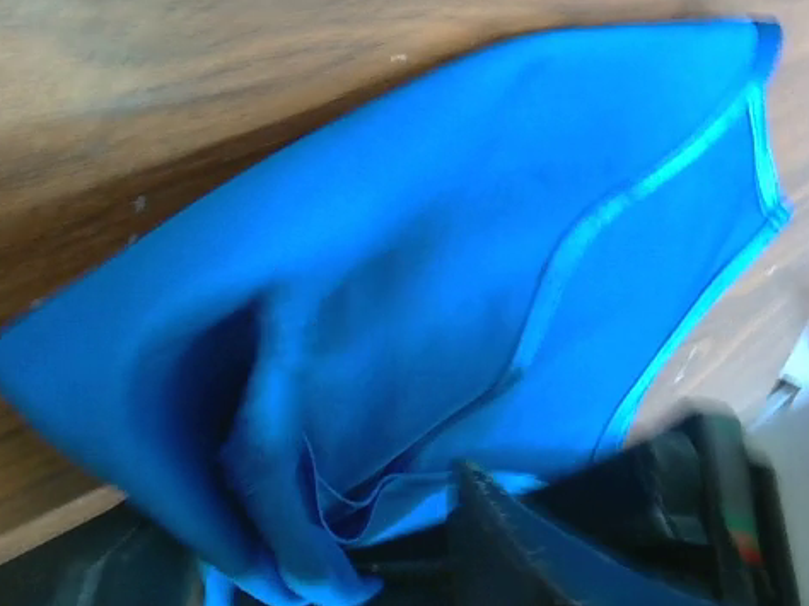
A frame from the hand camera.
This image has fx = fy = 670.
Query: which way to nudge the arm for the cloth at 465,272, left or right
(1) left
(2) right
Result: (2) right
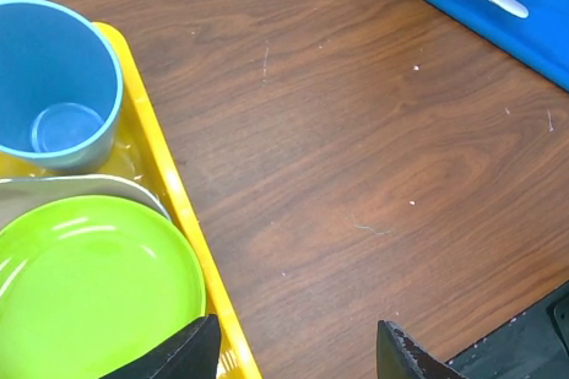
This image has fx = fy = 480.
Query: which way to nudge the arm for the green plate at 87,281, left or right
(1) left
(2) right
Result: (1) left
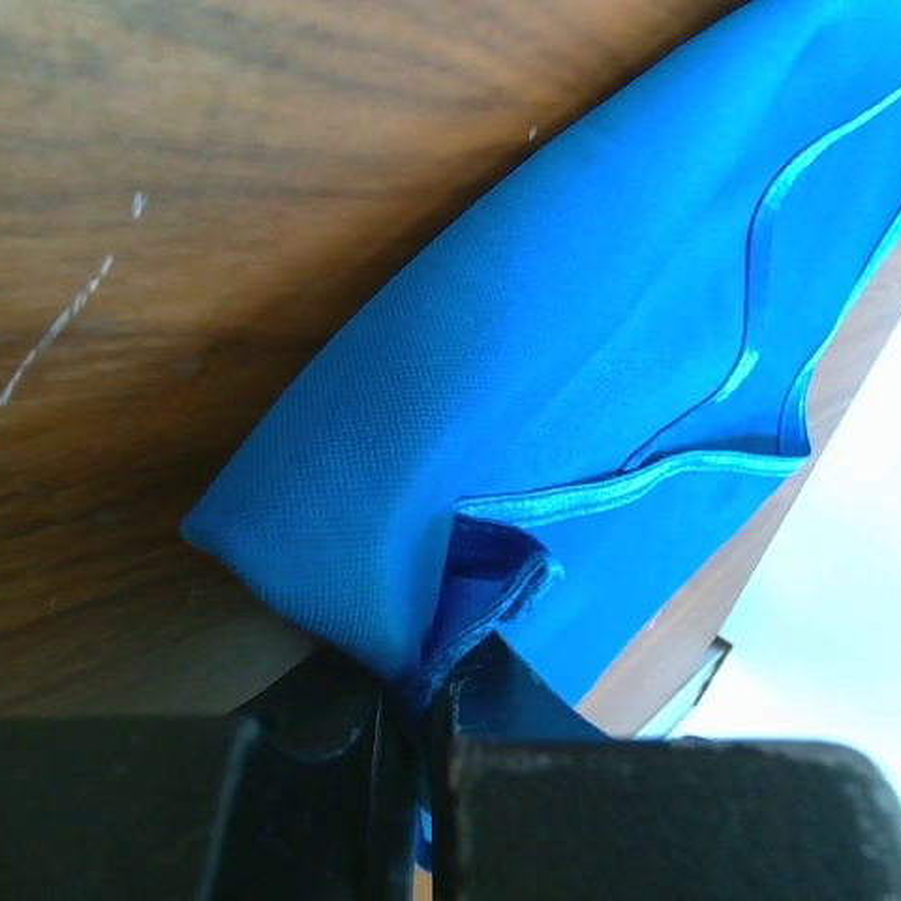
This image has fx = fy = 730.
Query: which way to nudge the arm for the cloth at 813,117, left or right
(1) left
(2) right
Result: (2) right
